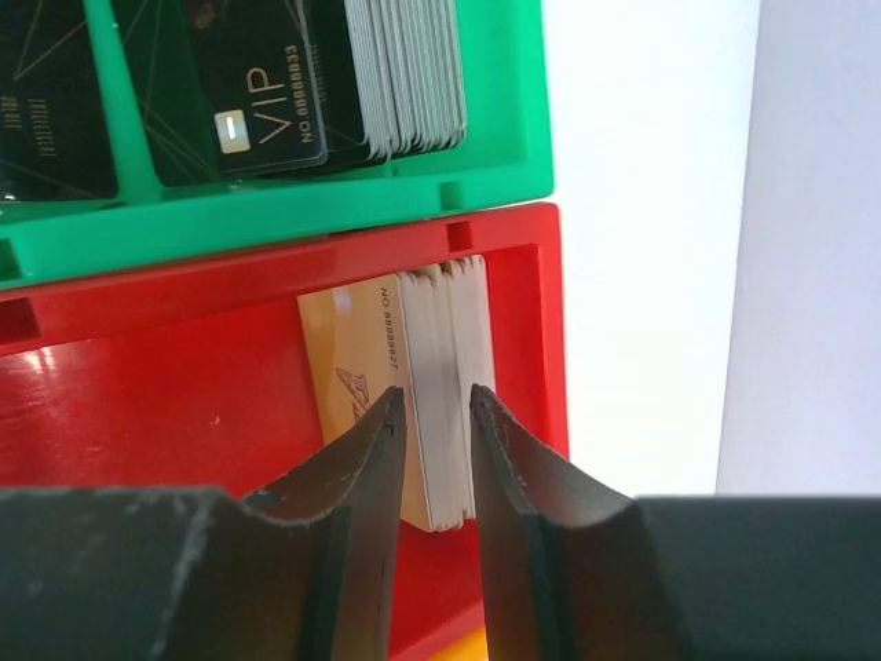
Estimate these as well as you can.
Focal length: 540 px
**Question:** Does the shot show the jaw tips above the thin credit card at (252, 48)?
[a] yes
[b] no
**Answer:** [b] no

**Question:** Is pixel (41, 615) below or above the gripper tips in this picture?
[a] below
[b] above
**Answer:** [a] below

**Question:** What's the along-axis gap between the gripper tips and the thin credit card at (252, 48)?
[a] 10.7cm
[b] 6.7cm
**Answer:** [b] 6.7cm

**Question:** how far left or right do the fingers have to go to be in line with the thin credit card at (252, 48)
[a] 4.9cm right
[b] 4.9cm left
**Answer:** [b] 4.9cm left

